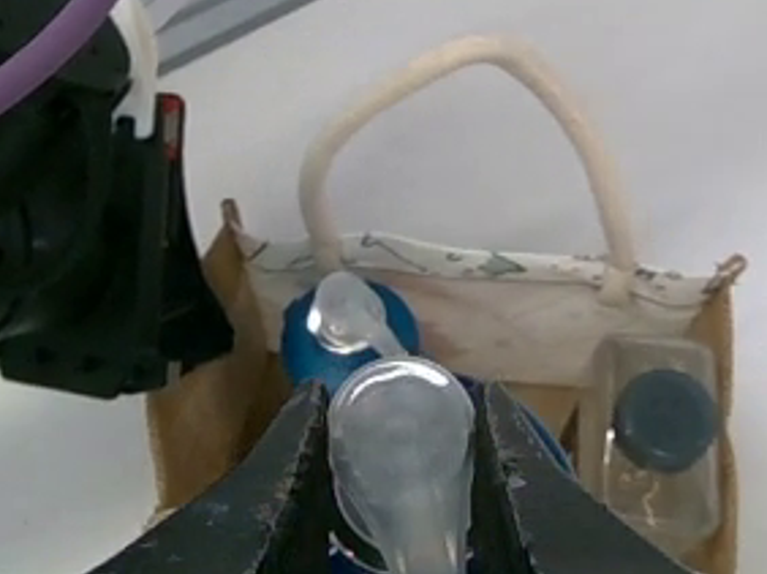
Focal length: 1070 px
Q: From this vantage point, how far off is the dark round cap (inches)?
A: 14.6 inches
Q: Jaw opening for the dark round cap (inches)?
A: 1.4 inches
